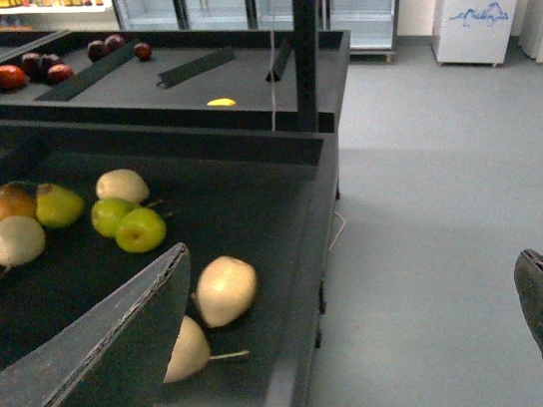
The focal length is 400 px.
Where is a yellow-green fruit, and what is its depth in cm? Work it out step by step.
Location: (58, 204)
Edges: (60, 187), (60, 227)
Apparent size = 227 − 187 = 40 px
True size ≈ 7.2 cm
Distance from the camera = focal length × true size / apparent size = 400 × 7.2 / 40 = 72.0 cm
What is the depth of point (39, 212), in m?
0.668
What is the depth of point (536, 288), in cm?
9.1
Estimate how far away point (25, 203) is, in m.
0.682
